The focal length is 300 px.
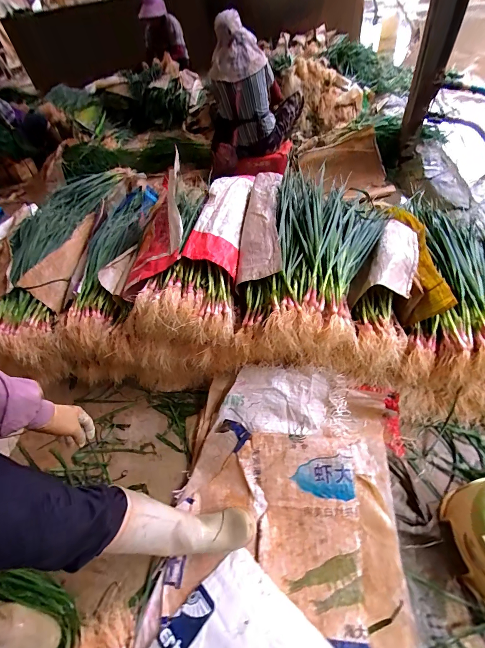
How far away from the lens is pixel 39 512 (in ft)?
1.528

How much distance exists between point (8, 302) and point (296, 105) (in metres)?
2.358

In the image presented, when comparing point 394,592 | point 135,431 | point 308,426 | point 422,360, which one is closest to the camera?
point 394,592

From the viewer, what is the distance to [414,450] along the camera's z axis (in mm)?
922

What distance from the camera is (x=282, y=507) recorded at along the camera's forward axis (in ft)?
2.753

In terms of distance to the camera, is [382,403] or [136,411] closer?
[382,403]

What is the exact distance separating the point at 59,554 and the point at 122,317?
666 millimetres

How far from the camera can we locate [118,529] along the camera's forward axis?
57.5 cm

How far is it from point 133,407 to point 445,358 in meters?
1.056

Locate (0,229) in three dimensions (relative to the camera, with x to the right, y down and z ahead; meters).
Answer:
(-1.083, -0.423, 1.349)

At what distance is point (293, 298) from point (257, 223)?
306 millimetres

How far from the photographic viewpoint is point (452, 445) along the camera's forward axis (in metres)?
0.922

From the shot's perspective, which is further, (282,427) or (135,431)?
(135,431)

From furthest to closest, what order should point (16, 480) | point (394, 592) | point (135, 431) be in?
point (135, 431), point (394, 592), point (16, 480)

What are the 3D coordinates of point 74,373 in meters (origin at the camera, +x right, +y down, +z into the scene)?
(-0.684, 0.200, 1.232)

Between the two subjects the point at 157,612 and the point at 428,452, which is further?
the point at 428,452

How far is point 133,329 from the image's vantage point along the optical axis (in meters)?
0.959

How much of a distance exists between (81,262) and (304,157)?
6.677ft

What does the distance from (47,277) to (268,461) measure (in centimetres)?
106.8

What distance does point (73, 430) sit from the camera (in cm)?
54.7

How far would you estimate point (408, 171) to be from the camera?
7.000ft

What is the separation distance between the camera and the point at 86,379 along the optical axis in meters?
1.236

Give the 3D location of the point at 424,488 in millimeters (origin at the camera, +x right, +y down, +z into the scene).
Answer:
(523, 473, 867)
